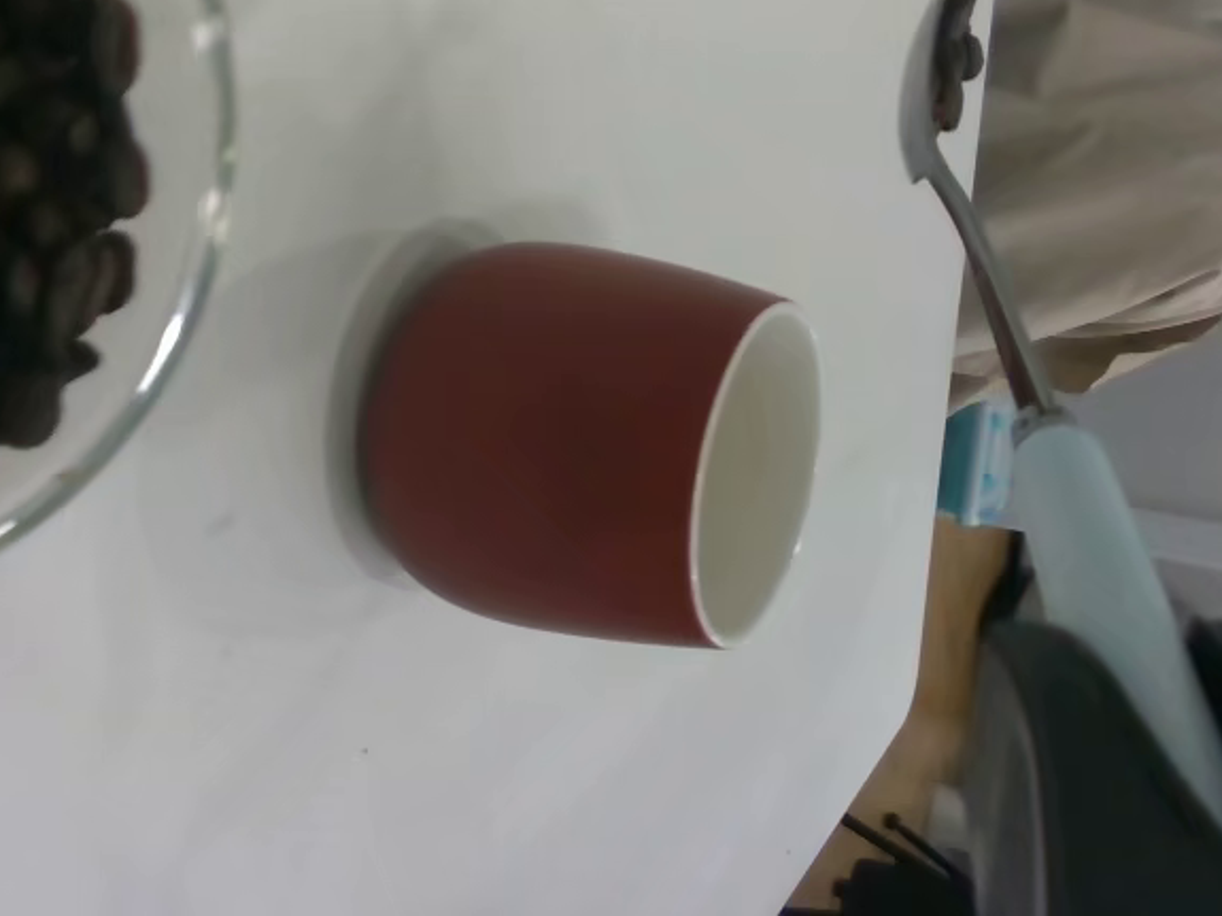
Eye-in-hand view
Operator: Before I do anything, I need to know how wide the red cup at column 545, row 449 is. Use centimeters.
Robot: 11.6
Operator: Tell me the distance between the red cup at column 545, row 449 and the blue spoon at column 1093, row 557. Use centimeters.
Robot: 16.9
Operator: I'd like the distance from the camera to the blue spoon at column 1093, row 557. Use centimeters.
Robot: 12.0
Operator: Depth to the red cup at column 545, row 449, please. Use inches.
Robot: 11.0
